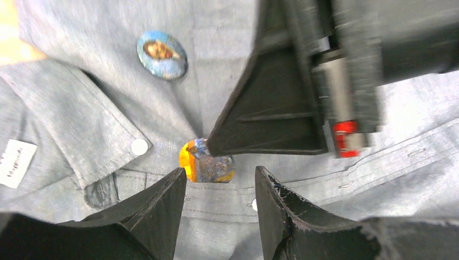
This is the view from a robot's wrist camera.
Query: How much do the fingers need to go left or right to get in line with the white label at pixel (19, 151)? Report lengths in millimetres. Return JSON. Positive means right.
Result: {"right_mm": -148}
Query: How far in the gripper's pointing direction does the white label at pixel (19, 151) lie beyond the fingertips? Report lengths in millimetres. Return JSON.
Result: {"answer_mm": 21}
